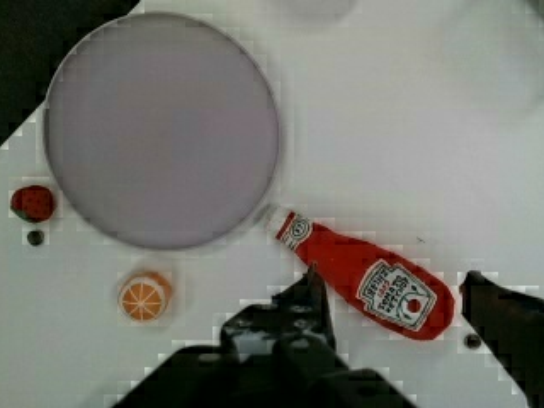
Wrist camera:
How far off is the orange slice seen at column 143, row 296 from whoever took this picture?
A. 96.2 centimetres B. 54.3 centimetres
B.
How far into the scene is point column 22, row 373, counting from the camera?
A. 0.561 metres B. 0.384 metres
A.
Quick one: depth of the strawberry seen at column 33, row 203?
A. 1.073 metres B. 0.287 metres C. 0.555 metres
C.
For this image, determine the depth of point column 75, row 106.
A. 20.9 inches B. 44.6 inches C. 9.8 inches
A.
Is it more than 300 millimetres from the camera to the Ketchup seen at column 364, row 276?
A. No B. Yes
B.
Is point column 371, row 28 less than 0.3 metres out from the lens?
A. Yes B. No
B.
